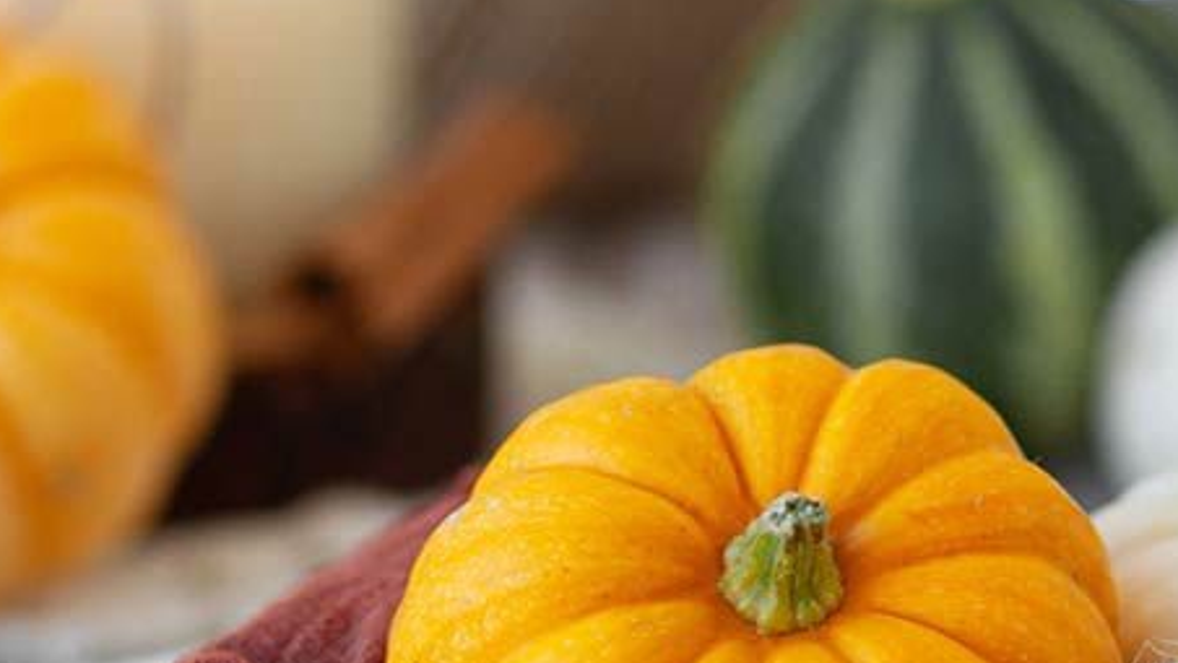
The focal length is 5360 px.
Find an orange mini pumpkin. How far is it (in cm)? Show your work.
Position in the image: (765, 627)
Edges: (393, 620), (1119, 640)
Span in pixels = √((1119 - 393)² + (640 - 620)²) = 726 px
Real span ≈ 8.2 cm
Distance = focal length × real span / span in pixels = 5360 × 8.2 / 726 = 60.5 cm
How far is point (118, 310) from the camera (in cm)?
80.7
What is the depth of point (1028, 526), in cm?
61.6
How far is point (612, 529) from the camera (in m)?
0.608
